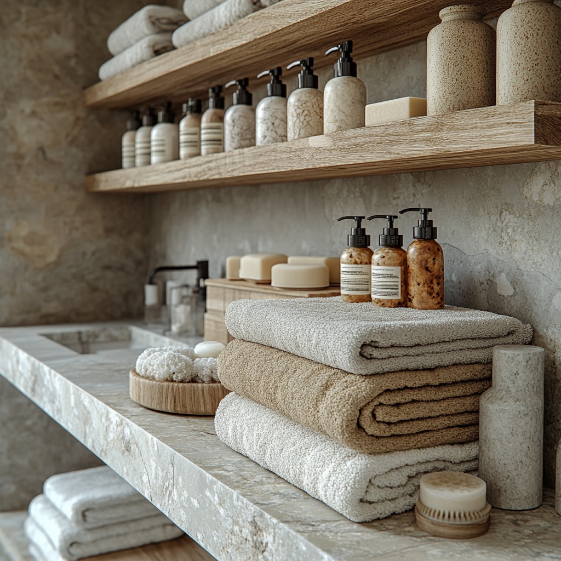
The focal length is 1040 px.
quick q: the beige folded towel at (374,332) under 260 cm from the cam? (yes/no)
=> Yes
Any idea how far the wooden bowl at (176,395) is from the lidded ceramic canister at (460,62) (centimetres)?
=> About 68 cm
depth check: the wooden bowl at (176,395) vs the stone canister at (513,428), which is farther
=> The wooden bowl
How much distance separates the camera from the amber speckled soap bottle at (425,265) (centimetres)?
=> About 147 cm
How far does the spot at pixel (414,429) lie from the point of view of this shot (centimetres)?
=> About 127 cm
